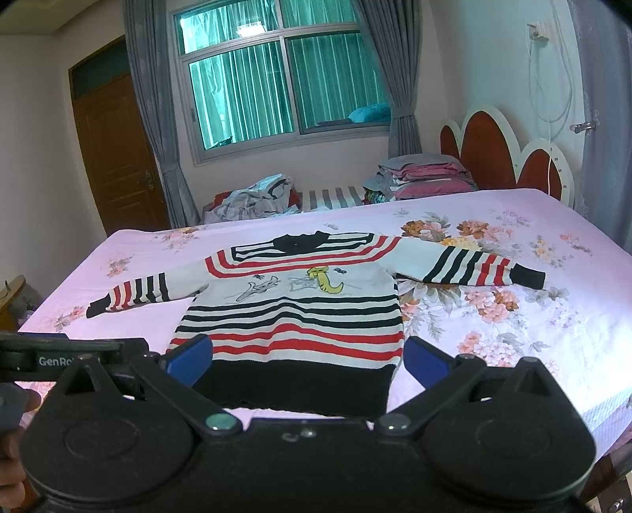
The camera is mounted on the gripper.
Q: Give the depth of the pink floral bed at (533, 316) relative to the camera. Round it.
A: 0.41m
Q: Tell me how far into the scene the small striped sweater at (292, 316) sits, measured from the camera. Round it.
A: 0.51m
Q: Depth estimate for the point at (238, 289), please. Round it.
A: 0.64m
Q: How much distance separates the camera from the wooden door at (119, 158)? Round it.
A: 2.09m
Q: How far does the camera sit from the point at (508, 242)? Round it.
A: 0.63m
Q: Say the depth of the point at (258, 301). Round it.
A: 0.59m
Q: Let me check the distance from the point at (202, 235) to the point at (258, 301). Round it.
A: 0.51m
